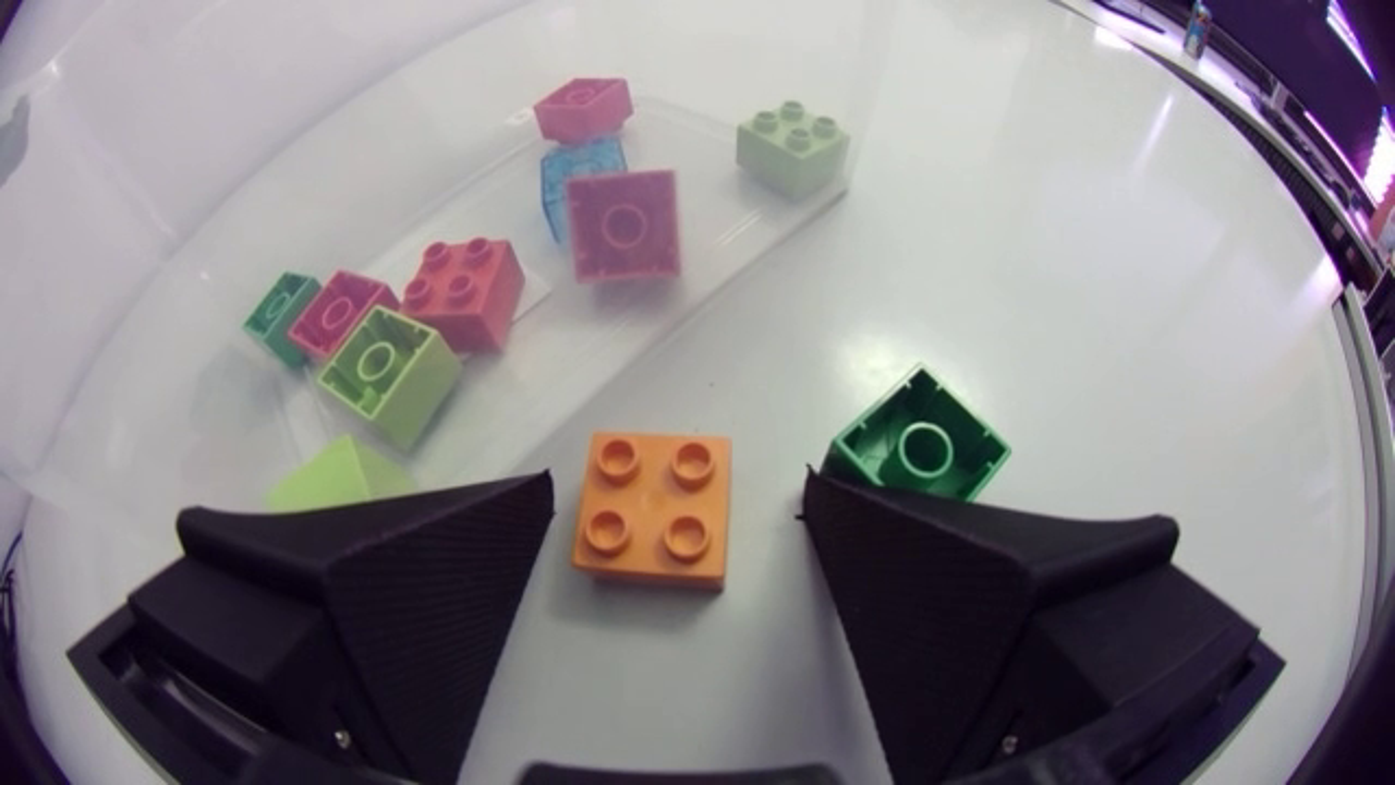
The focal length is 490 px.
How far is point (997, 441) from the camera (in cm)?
8.8
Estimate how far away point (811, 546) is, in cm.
10.8
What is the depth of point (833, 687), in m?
0.09
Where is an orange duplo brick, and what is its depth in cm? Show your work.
Location: (654, 506)
Edge pixels: (581, 501), (726, 514)
Apparent span = sqrt((726 - 581)**2 + (514 - 501)**2) = 146 px
Real span ~ 3.1 cm
Distance from the camera = focal length * real span / apparent span = 490 * 3.1 / 146 = 10.4 cm
